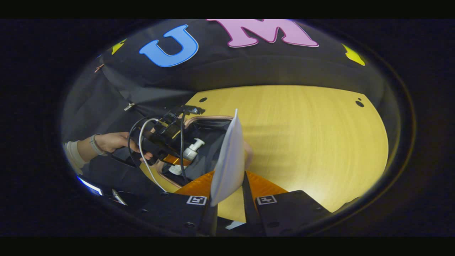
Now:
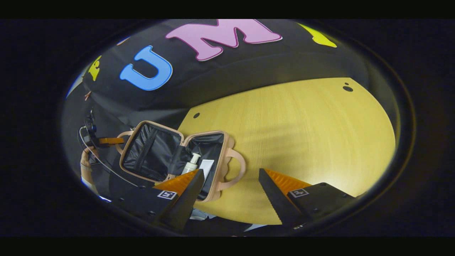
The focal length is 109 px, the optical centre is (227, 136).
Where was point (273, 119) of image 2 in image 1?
[286, 117]
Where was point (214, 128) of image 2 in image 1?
[222, 114]
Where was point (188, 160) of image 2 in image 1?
[187, 145]
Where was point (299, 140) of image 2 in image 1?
[309, 142]
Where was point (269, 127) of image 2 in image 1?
[282, 123]
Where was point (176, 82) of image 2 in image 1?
[195, 63]
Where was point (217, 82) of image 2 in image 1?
[236, 70]
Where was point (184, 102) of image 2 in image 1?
[193, 85]
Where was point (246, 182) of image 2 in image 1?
hidden
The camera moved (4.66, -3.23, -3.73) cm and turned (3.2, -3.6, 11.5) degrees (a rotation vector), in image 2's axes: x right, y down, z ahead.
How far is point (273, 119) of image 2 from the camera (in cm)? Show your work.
Same point in image 1: (286, 117)
Lens distortion: too large to triangulate
Depth by eye ≈ 37.0 cm
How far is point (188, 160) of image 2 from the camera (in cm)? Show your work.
Same point in image 1: (187, 145)
Lens distortion: too large to triangulate
Depth by eye ≈ 42.7 cm
